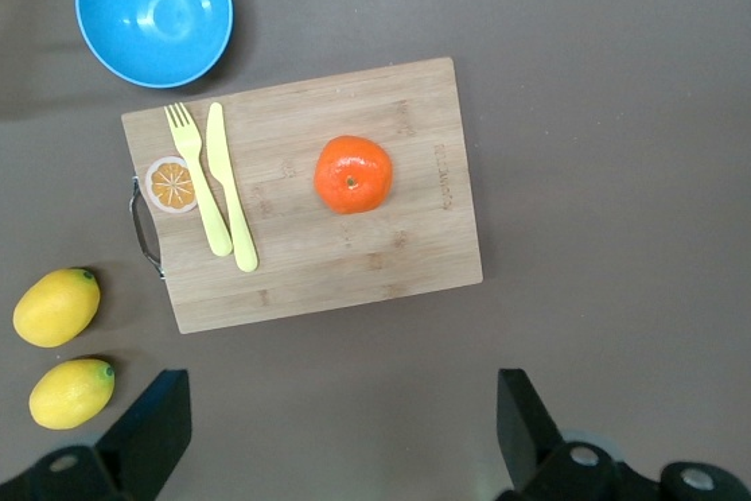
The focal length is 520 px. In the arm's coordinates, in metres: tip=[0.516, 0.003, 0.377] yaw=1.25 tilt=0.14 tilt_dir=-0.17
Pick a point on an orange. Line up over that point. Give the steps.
Orange: pixel (354, 167)
Going straight down, the gripper lands at: (358, 174)
Error right in the image ≈ -0.004 m
Error up in the image ≈ 0.005 m
Image right, in the arm's axes = (cos(yaw), sin(yaw)) = (cos(1.25), sin(1.25)) = (0.315, 0.949)
Image up, in the arm's axes = (-sin(yaw), cos(yaw)) = (-0.949, 0.315)
Move = error right * image right + error up * image up = -0.004 * (0.315, 0.949) + 0.005 * (-0.949, 0.315) = (-0.006, -0.002) m
New position = tip + move = (0.516, 0.003) + (-0.006, -0.002) = (0.510, 0.001) m
Distance to move = sqrt((-0.006)^2 + (-0.002)^2) = 0.006 m
Lined up before moving (within 0.02 m)? 0.006 < 0.02, so yes
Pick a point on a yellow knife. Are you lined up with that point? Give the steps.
Yellow knife: pixel (217, 140)
Going straight down, the gripper lands at: (358, 174)
Error right in the image ≈ -0.139 m
Error up in the image ≈ 0.025 m
Image right, in the arm's axes = (cos(yaw), sin(yaw)) = (cos(1.25), sin(1.25)) = (0.315, 0.949)
Image up, in the arm's axes = (-sin(yaw), cos(yaw)) = (-0.949, 0.315)
Move = error right * image right + error up * image up = -0.139 * (0.315, 0.949) + 0.025 * (-0.949, 0.315) = (-0.068, -0.124) m
New position = tip + move = (0.516, 0.003) + (-0.068, -0.124) = (0.448, -0.121) m
Distance to move = sqrt((-0.068)^2 + (-0.124)^2) = 0.141 m
Lined up (within 0.02 m)? 0.141 >= 0.02, so no
